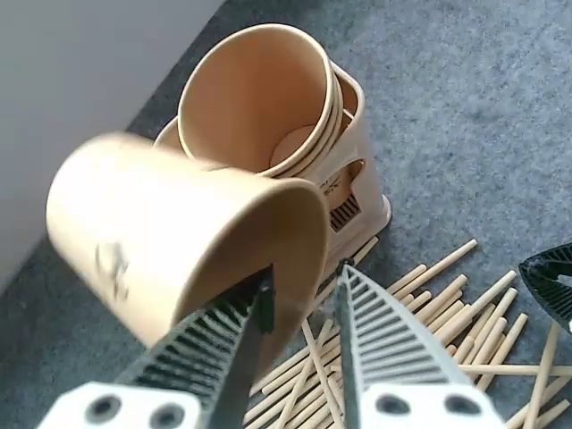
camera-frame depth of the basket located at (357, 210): 268 millimeters.
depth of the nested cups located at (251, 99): 224 millimeters.
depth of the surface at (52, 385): 383 millimeters.
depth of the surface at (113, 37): 390 millimeters.
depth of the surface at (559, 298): 211 millimeters.
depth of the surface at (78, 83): 389 millimeters.
